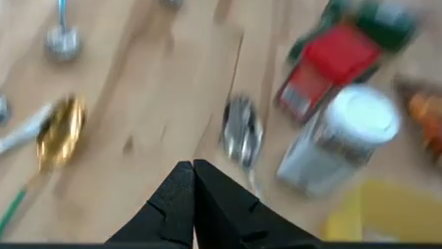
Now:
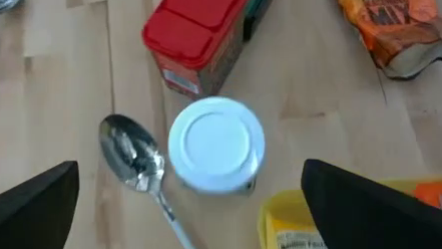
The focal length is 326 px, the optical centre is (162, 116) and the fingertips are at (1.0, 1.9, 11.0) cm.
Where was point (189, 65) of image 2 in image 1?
[333, 77]
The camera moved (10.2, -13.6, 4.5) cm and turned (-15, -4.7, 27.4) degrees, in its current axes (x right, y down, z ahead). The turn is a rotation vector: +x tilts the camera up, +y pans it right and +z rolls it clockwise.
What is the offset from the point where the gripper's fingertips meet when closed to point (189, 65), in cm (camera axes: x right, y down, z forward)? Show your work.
Match in image 1: (333, 77)
Lens distortion: small
Without the rotation = (333, 77) rotated by (15, 4.7, -27.4) degrees = (323, -112)
Parallax in y = -112 - 65 = -177 px
Pixels from centre = -112 - 116 = -228 px
Depth = (focal length × move down - pixels from centre × move ahead) / parallax = (326 × (-13.6) - (-228) × 4.5) / (-177) = (-4433.6 - (-1026)) / (-177) = -3407.6 / (-177) = 19.3 cm
Right of the camera = (x - centre x) × depth / focal length = (189 - 162) × 19.3 / 326 = 1.6 cm
Down from the camera = (y - centre y) × depth / focal length = (65 - 116) × 19.3 / 326 = -3.0 cm
From the fingertips = (right, down, depth) - fingertips = (1.6, -3.0, 19.3) - (1.0, 1.9, 11.0) = (0.6, -4.9, 8.3) cm
Would closing now pinch that exact spot? no
